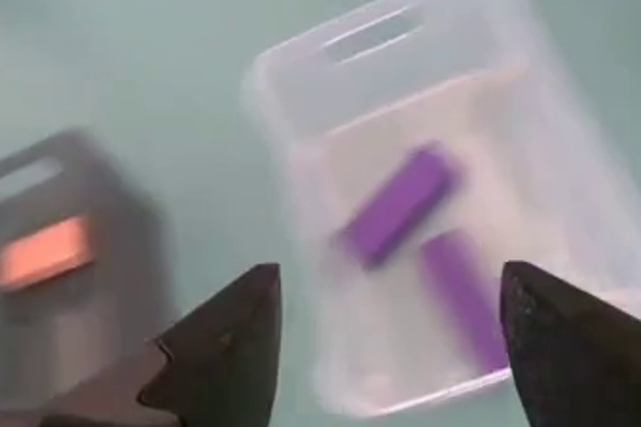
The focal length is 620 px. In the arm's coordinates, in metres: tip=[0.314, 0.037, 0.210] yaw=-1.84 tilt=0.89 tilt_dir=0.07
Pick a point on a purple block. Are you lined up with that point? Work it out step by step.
Purple block: pixel (446, 253)
Spot straight below the gripper: (523, 411)
Gap right in the picture: about -0.027 m
Gap up in the picture: about 0.075 m
Picture right, in the arm's axes = (cos(yaw), sin(yaw)) = (cos(-1.84), sin(-1.84)) = (-0.266, -0.964)
Picture up, in the arm's axes = (-sin(yaw), cos(yaw)) = (0.964, -0.266)
Move = gap right * picture right + gap up * picture up = -0.027 * (-0.266, -0.964) + 0.075 * (0.964, -0.266) = (0.079, 0.006) m
Goal = tip + move = (0.314, 0.037) + (0.079, 0.006) = (0.393, 0.043) m
Distance to move = sqrt(0.079^2 + 0.006^2) = 0.079 m
Lined up (within 0.02 m)? 0.079 >= 0.02, so no
